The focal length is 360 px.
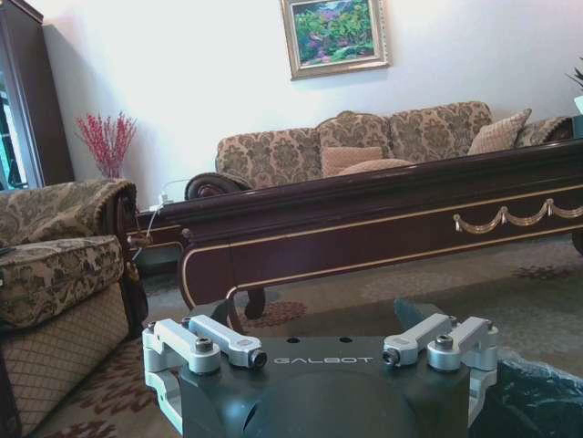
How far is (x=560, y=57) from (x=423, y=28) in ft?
3.91

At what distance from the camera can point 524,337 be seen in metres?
0.99

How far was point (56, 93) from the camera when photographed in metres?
2.73

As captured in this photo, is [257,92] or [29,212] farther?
[257,92]

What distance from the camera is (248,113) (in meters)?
2.87

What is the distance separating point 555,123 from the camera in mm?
2009

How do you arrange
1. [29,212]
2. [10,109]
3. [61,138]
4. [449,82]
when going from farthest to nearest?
[449,82]
[61,138]
[10,109]
[29,212]

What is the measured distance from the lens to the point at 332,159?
2530 mm

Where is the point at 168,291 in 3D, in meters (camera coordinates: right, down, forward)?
(-0.777, 0.416, 2.229)

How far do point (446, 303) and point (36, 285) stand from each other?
1289 mm

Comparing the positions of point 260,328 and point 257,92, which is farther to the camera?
point 257,92

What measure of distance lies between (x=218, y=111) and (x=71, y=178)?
4.044 feet

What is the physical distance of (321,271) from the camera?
793 mm

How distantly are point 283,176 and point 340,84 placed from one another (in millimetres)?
965

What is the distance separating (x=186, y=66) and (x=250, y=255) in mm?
2529

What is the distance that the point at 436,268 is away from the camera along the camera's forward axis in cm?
181.1

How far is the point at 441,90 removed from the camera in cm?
294.0

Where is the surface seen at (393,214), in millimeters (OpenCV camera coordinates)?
(221, -21, 789)

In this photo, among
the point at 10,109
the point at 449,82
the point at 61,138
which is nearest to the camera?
the point at 10,109

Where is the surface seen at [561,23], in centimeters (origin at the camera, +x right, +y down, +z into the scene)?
(222.3, -166.6, 295.4)

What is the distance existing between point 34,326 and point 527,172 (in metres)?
1.23

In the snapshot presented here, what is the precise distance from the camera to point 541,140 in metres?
2.02

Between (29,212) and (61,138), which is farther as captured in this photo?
(61,138)
